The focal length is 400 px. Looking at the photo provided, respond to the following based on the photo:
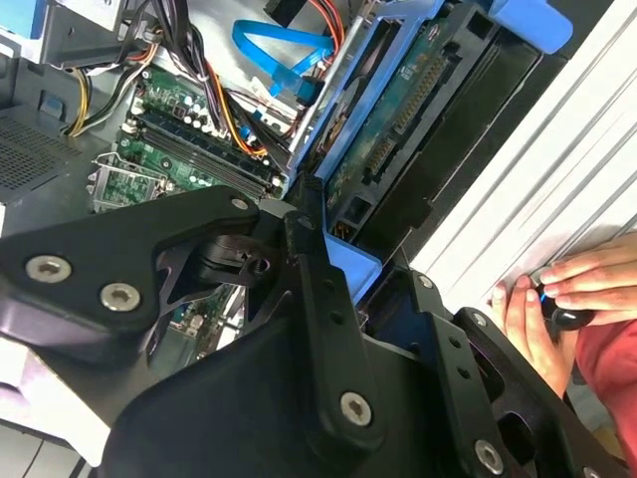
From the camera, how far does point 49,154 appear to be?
341 mm

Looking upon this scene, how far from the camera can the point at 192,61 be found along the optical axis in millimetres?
302

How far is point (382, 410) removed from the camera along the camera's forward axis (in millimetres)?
67

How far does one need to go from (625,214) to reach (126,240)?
0.513 m

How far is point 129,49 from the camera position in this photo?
312mm

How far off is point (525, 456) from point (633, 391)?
0.708m

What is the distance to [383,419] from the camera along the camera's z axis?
6.6 centimetres

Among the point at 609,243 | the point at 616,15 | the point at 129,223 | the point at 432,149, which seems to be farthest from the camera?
the point at 609,243

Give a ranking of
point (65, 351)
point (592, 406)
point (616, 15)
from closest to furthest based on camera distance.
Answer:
1. point (65, 351)
2. point (616, 15)
3. point (592, 406)

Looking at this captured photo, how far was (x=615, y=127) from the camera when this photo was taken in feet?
1.262

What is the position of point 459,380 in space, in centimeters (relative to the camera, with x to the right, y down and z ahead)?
(3.0, 3.0, 8.2)

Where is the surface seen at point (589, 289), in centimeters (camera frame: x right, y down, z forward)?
(28.8, 5.6, 41.3)

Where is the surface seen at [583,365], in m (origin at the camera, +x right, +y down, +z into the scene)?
(0.498, 0.243, 0.727)

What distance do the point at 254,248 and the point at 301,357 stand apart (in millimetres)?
45

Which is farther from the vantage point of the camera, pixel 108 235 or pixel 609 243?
pixel 609 243

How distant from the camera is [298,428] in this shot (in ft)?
0.216

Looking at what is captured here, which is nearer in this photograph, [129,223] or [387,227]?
[129,223]

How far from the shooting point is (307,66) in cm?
30.3

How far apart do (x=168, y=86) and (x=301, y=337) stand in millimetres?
357

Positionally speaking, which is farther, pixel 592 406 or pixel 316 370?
pixel 592 406

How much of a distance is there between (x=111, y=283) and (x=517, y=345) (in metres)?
0.498

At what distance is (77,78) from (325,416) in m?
0.427

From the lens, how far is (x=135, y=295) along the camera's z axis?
70 millimetres
